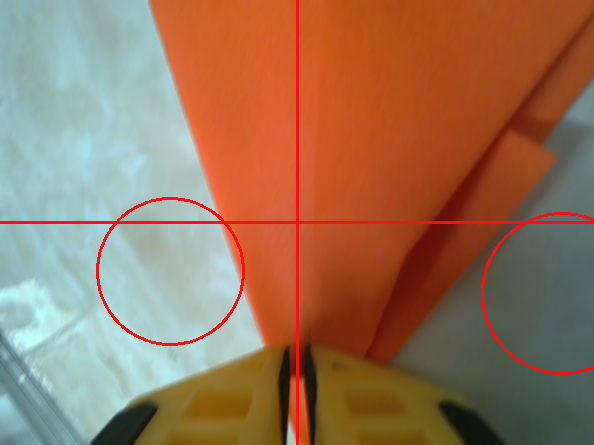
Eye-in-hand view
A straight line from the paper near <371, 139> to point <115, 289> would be 12 cm long.
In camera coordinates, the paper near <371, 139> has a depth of 7 cm.
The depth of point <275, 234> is 9 cm.
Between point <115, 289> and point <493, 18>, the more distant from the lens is point <115, 289>.
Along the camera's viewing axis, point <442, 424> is 6 cm out.
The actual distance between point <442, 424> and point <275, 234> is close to 5 cm.
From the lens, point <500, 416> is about 7 cm away.
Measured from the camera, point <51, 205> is 16 cm away.
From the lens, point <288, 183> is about 8 cm away.
